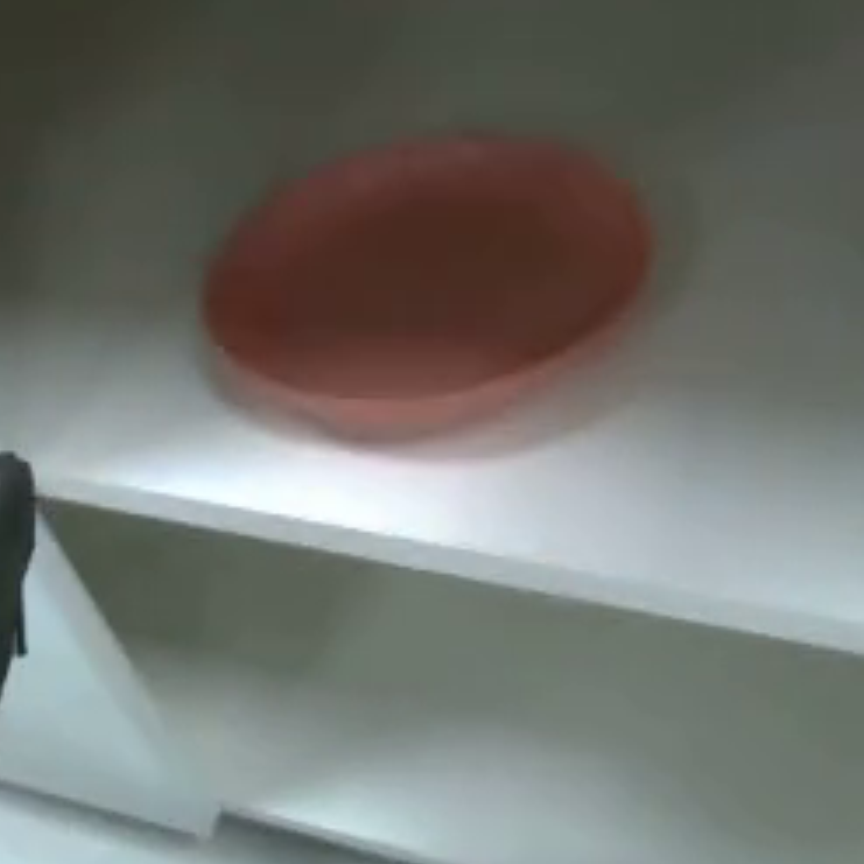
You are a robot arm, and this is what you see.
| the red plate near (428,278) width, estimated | 7 inches. |
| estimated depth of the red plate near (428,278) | 18 inches. |
